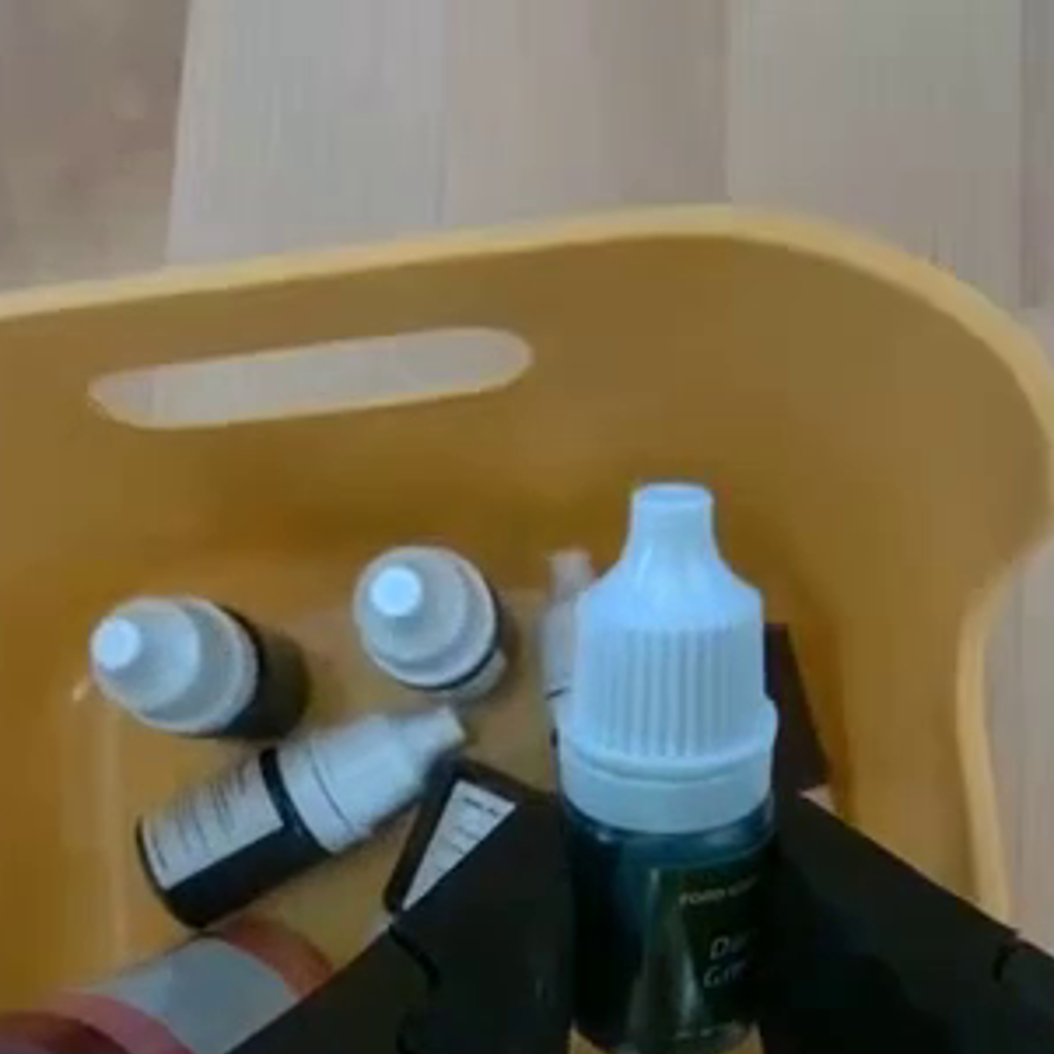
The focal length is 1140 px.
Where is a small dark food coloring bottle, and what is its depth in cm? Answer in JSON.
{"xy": [201, 670], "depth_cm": 13.7}
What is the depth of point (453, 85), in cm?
18.2
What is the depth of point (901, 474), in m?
0.124
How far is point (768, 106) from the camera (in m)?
0.177
